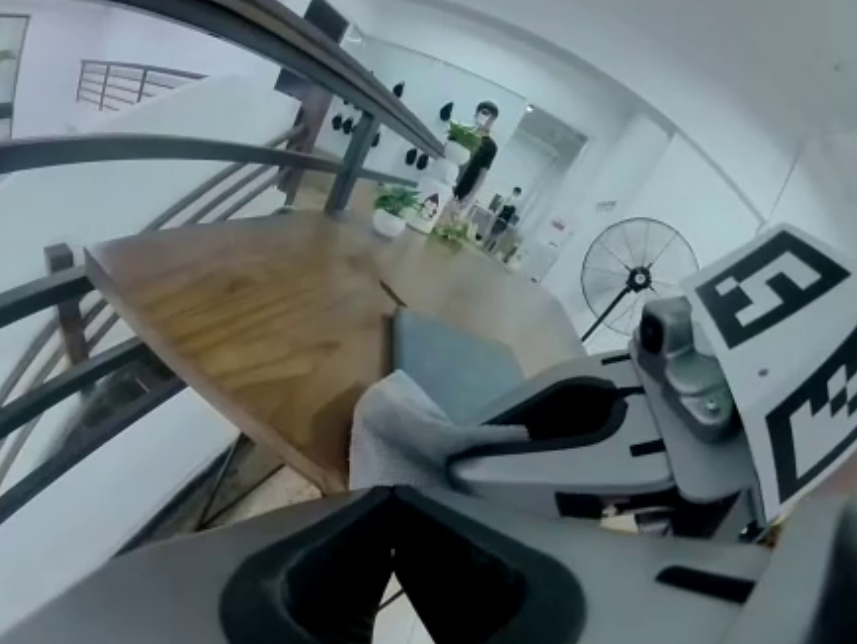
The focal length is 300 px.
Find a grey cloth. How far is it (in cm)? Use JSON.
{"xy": [405, 439], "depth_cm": 14.9}
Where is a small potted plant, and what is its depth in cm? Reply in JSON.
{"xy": [397, 200], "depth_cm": 49.5}
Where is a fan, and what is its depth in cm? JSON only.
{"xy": [638, 259], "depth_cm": 167.5}
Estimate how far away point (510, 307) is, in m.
0.56
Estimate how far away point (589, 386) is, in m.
0.13
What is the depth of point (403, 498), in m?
0.10
